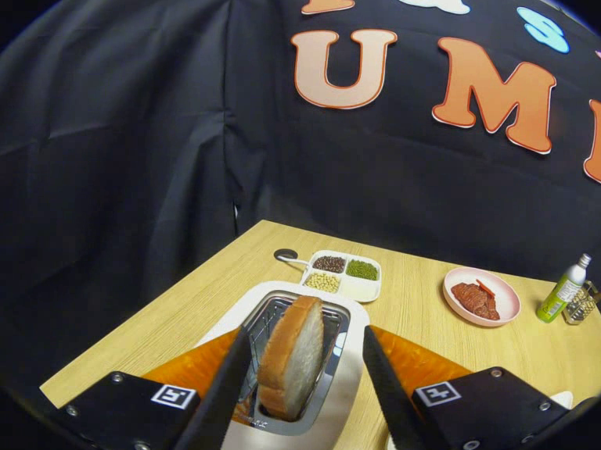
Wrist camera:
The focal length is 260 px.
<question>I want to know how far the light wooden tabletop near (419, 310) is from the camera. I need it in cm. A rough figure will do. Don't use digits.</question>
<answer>Forty-four centimetres</answer>
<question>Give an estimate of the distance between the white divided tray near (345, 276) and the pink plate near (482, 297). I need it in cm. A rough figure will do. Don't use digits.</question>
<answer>Thirty-one centimetres</answer>
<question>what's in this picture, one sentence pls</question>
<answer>A gripper's view of a wooden table with a piece of bread in a metal tray, some dishes of food and a green bottle, in front of a dark cloth backdrop.</answer>
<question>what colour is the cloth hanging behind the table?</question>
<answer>Black or very dark navy</answer>
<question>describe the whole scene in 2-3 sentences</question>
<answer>A light wooden table stands in front of a black cloth hung with large orange cutout letters, including a U and an M. Between the gripper's fingers is a chunk of bread in a metal tray, with a white divided dish of small beans or grains behind it. To the right are a round pinkish dish of reddish-brown food and a green and white bottle.</answer>
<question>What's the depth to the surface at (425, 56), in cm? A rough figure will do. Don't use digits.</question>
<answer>Forty-nine centimetres</answer>
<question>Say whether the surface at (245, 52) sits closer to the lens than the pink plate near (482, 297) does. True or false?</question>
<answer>False</answer>
